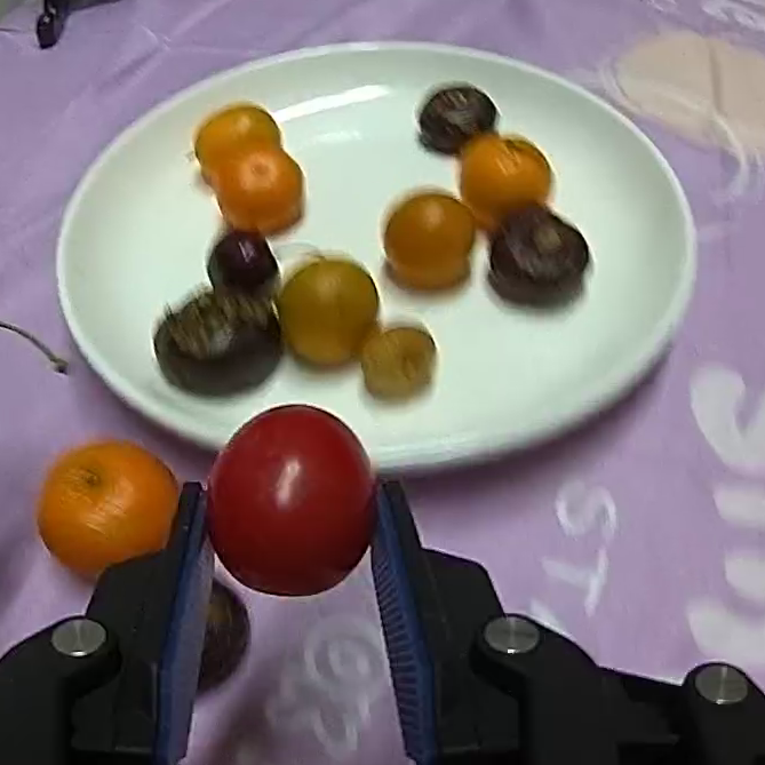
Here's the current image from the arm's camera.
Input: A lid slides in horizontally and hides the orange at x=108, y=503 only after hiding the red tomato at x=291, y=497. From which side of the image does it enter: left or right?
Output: right
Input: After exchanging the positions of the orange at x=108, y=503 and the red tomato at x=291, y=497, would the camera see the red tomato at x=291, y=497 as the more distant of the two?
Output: yes
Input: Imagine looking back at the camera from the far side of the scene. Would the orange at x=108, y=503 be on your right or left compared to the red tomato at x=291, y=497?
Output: right
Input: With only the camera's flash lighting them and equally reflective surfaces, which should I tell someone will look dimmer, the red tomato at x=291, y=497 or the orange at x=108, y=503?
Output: the orange
